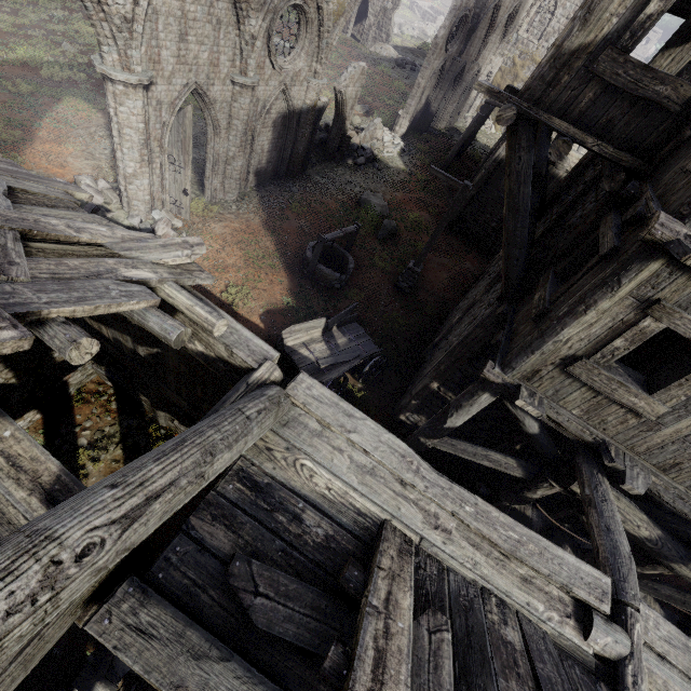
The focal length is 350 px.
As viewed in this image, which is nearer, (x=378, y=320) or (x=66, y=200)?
(x=66, y=200)

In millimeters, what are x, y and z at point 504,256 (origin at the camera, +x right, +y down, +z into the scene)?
(3209, -1795, 6961)

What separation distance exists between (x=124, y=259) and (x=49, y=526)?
292 centimetres

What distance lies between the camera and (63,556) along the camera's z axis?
1.56m

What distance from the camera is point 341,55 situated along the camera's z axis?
32375mm

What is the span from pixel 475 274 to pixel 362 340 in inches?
345

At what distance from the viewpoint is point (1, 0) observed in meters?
19.0

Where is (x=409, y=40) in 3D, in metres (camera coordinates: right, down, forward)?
(8.78, -41.69, 47.22)

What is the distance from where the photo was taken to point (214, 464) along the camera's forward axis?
2.60 m

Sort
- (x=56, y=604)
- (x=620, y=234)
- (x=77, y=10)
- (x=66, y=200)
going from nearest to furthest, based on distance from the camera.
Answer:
(x=56, y=604) < (x=66, y=200) < (x=620, y=234) < (x=77, y=10)

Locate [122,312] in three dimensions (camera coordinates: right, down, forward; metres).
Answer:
(-2.12, -0.31, 3.29)

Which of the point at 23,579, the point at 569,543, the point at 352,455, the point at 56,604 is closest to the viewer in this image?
the point at 23,579

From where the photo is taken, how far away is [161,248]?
4.20 meters

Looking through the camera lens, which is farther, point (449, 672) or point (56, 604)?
point (449, 672)

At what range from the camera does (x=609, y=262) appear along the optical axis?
4637 mm

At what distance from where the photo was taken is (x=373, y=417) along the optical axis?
35.2 ft

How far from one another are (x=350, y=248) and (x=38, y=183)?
1069 cm

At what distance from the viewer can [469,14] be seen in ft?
68.3

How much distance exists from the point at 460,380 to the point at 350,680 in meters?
7.65

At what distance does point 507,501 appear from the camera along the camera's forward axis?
23.7 feet

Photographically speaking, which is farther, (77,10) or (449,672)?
(77,10)

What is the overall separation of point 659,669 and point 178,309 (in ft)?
20.7

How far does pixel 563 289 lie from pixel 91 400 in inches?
409
